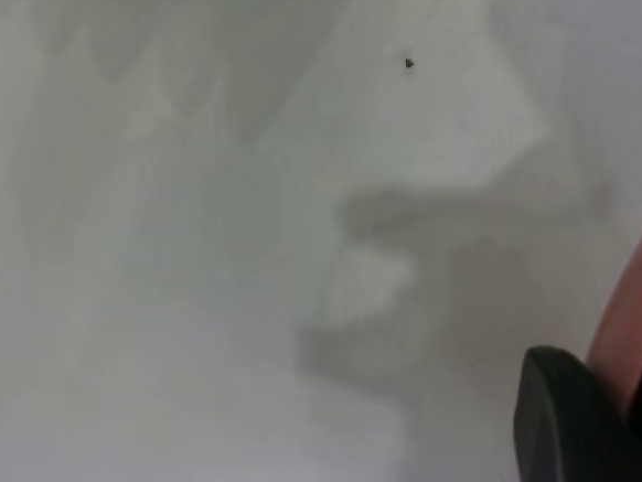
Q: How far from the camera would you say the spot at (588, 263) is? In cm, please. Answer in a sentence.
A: The spot at (588, 263) sits 33.7 cm from the camera.
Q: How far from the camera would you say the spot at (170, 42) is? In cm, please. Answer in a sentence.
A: The spot at (170, 42) sits 35.5 cm from the camera.
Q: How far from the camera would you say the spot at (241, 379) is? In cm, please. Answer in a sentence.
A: The spot at (241, 379) sits 35.7 cm from the camera.
